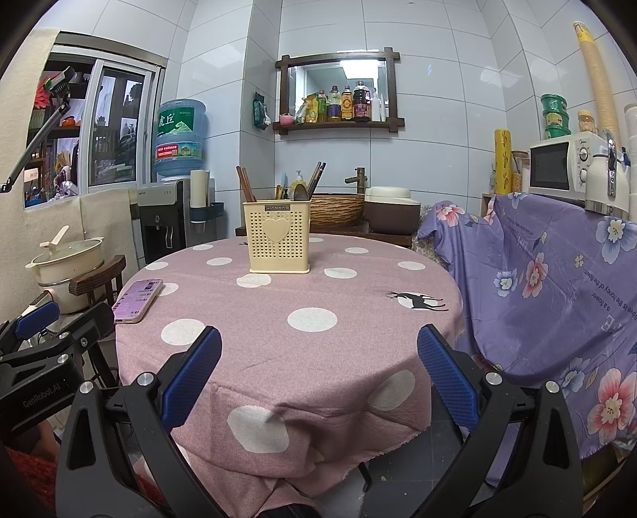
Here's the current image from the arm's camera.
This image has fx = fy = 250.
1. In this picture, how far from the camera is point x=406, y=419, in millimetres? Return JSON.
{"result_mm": 275}
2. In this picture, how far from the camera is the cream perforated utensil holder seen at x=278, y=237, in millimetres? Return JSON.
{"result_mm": 506}
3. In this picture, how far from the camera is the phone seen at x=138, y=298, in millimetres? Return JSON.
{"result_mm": 351}
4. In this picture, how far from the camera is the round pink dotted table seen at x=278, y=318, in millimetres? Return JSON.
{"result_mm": 348}
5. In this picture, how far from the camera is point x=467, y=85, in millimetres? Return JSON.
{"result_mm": 1003}
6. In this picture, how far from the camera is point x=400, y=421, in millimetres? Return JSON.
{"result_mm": 271}
